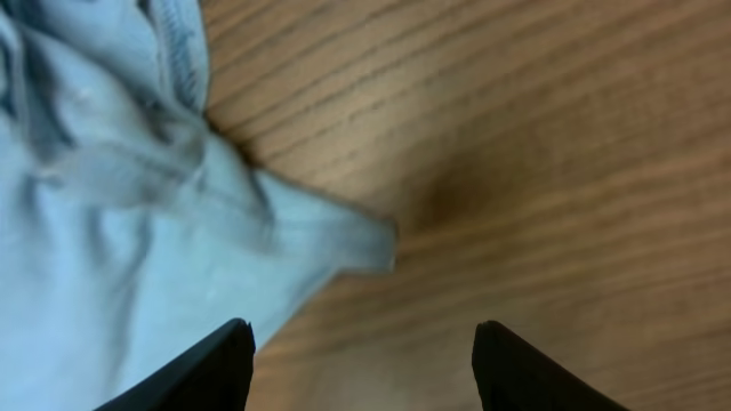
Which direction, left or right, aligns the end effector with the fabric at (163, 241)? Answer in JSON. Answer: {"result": "left"}
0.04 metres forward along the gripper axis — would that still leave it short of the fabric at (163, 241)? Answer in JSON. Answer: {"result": true}
